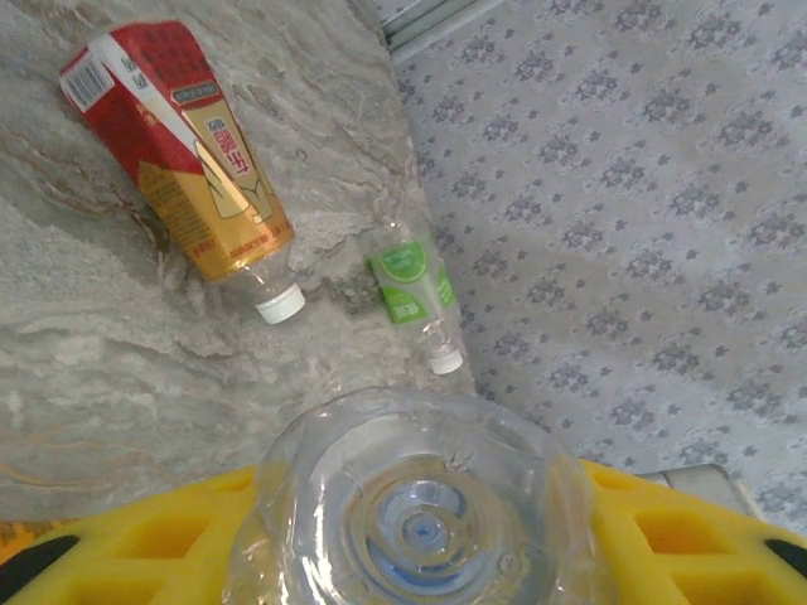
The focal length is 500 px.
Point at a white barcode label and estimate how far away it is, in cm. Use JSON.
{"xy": [88, 81], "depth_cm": 25.3}
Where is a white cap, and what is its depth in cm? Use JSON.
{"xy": [284, 305], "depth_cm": 32.1}
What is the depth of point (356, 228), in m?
0.49
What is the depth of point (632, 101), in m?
0.59
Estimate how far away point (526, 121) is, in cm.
65.4
